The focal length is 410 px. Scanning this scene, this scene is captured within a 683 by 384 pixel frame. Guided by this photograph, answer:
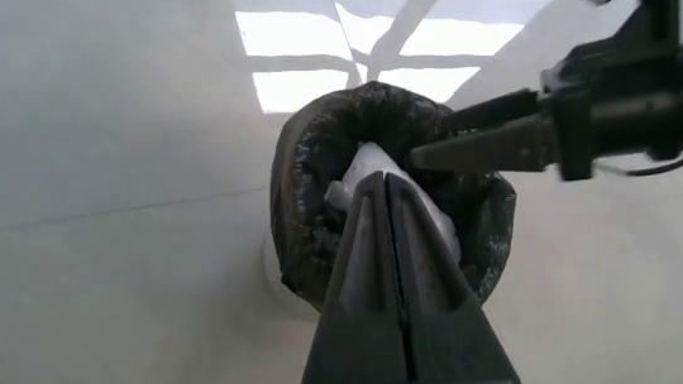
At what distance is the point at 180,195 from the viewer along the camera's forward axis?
0.600m

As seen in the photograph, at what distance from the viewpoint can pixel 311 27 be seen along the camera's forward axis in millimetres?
750

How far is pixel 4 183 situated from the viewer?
52.2 centimetres

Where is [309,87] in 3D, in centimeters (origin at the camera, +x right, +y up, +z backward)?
(-5.6, 18.1, -72.2)

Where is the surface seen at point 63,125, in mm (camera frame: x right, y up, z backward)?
(-380, 91, -570)

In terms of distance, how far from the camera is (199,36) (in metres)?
0.682

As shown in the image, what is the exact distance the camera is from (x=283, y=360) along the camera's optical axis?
581mm

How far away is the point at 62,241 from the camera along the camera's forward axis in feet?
1.725

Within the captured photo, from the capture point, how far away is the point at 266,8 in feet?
2.399

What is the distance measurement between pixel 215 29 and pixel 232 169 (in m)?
0.245

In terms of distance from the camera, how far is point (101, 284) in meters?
0.526

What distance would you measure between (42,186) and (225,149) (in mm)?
242

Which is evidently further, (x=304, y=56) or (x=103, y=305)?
(x=304, y=56)

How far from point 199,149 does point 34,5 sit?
0.307 meters

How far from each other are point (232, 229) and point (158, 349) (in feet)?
0.608

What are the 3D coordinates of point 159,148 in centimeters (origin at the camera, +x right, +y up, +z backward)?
(-26.6, 6.4, -60.9)

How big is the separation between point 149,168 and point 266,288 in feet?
0.788

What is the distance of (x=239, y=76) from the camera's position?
27.15 inches

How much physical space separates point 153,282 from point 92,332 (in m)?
0.088

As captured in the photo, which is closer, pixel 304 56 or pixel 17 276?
pixel 17 276
